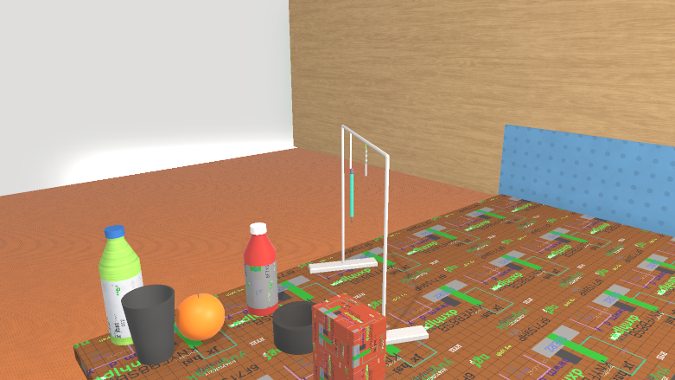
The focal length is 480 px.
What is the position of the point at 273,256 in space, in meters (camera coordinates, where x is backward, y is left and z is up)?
(-0.920, 0.121, -0.126)

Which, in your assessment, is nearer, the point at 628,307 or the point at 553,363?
the point at 553,363

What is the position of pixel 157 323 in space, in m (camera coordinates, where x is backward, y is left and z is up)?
(-0.773, 0.284, -0.211)

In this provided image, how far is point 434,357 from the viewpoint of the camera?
0.80m

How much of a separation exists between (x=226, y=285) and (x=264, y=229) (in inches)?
76.88

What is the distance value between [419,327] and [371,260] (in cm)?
29.2

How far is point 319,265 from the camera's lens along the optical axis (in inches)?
44.10

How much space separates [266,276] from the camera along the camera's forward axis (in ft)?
3.01

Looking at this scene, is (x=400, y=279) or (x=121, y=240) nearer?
(x=121, y=240)

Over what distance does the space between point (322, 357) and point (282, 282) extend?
41.6cm

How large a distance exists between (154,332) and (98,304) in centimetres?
205.7

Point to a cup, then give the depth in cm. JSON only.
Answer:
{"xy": [151, 322], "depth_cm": 76.7}

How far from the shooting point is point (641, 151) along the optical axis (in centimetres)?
131.5

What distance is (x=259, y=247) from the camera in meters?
0.91

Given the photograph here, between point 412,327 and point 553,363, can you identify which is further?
point 412,327

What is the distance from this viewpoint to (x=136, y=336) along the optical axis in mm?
776

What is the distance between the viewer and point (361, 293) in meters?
1.01

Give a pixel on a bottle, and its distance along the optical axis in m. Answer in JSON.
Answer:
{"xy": [260, 273], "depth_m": 0.910}

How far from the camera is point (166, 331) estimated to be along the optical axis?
790mm
